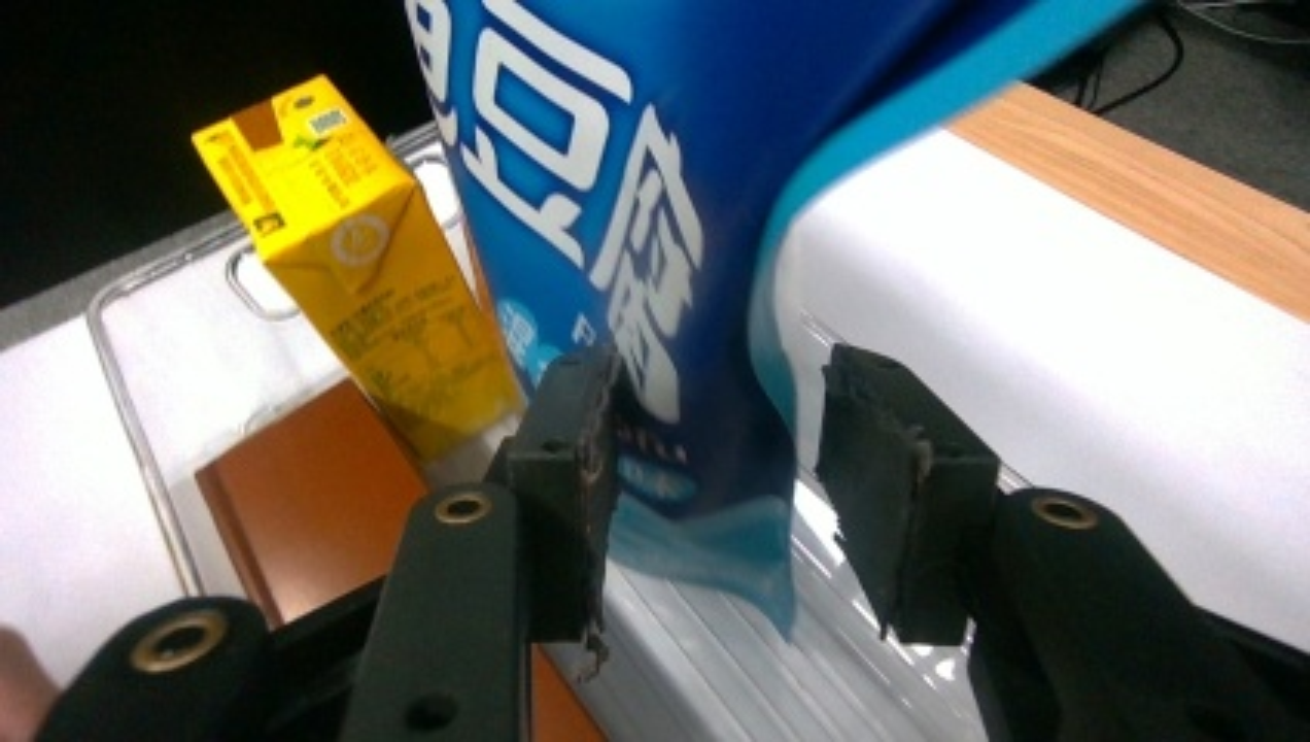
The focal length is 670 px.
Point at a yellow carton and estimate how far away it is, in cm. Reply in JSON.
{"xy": [325, 196], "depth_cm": 16.3}
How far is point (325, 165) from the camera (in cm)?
16.9
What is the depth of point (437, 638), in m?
0.05
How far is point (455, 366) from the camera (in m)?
0.21
